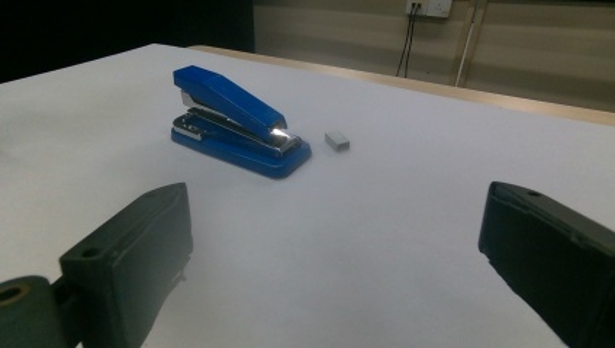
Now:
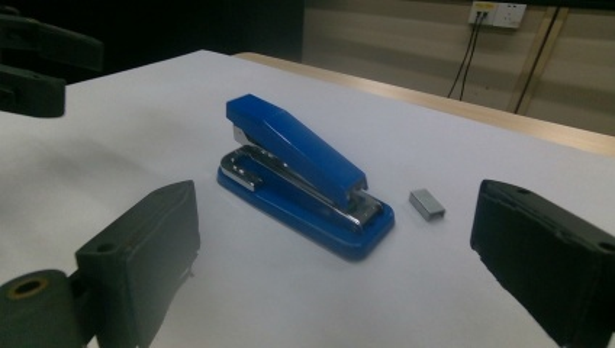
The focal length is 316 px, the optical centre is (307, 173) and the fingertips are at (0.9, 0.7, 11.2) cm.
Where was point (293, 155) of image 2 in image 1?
[228, 106]
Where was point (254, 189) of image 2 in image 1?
[201, 138]
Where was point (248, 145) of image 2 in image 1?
[196, 107]
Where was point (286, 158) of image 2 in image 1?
[223, 110]
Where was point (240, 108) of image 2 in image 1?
[184, 74]
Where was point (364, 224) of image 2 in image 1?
[284, 151]
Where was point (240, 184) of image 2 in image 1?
[189, 137]
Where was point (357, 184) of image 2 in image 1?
[278, 123]
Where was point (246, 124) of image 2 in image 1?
[190, 87]
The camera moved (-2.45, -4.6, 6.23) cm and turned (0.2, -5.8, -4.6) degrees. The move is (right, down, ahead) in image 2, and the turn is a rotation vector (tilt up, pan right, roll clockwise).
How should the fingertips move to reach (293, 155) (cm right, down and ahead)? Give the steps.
In image 1: (228, 106)
Lens distortion: small
Without the rotation = (228, 106) rotated by (-0.2, 5.8, 4.6) degrees = (267, 104)
Shift in y = 104 - 155 = -51 px
Pixels from centre = 104 - 173 = -69 px
Depth = (focal length · move down - pixels from centre · move ahead) / shift = (316 · (-4.6) - (-69) · 6.23) / (-51) = (-1453.6 - (-429.87)) / (-51) = -1023.73 / (-51) = 20.1 cm
Right of the camera = (x - centre x) · depth / focal length = (293 - 307) · 20.1 / 316 = -0.9 cm
Down from the camera = (y - centre y) · depth / focal length = (155 - 173) · 20.1 / 316 = -1.1 cm
From the fingertips = (right, down, depth) - fingertips = (-0.9, -1.1, 20.1) - (0.9, 0.7, 11.2) = (-1.8, -1.8, 8.9) cm
Between the fingers? no
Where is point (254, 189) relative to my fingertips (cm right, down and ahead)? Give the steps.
In image 1: (201, 138)
Lens distortion: small
Without the rotation = (201, 138) rotated by (-0.2, 5.8, 4.6) degrees = (239, 133)
Shift in y = 133 - 189 = -56 px
Pixels from centre = 133 - 173 = -40 px
Depth = (focal length · move down - pixels from centre · move ahead) / shift = (316 · (-4.6) - (-40) · 6.23) / (-56) = (-1453.6 - (-249.2)) / (-56) = -1204.4 / (-56) = 21.5 cm
Right of the camera = (x - centre x) · depth / focal length = (254 - 307) · 21.5 / 316 = -3.6 cm
Down from the camera = (y - centre y) · depth / focal length = (189 - 173) · 21.5 / 316 = 1.1 cm
From the fingertips = (right, down, depth) - fingertips = (-3.6, 1.1, 21.5) - (0.9, 0.7, 11.2) = (-4.5, 0.4, 10.3) cm
Between the fingers? no
